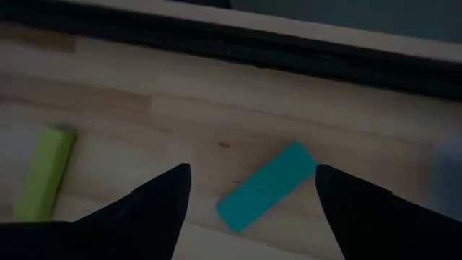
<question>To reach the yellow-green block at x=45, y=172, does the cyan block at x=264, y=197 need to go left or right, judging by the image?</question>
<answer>Left</answer>
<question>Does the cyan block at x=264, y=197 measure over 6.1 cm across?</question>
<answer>No</answer>
